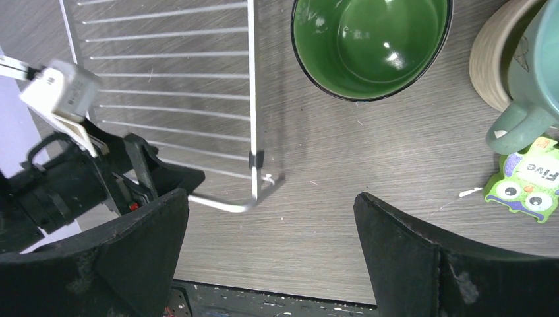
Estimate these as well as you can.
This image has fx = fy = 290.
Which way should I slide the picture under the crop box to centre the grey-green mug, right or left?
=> left
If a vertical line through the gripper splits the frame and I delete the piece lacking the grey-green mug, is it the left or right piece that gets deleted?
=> left
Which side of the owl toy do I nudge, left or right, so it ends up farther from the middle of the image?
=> left
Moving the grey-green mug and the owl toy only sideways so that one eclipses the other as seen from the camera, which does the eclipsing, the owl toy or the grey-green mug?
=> the grey-green mug
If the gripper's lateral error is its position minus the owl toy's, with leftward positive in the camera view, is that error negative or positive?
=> positive
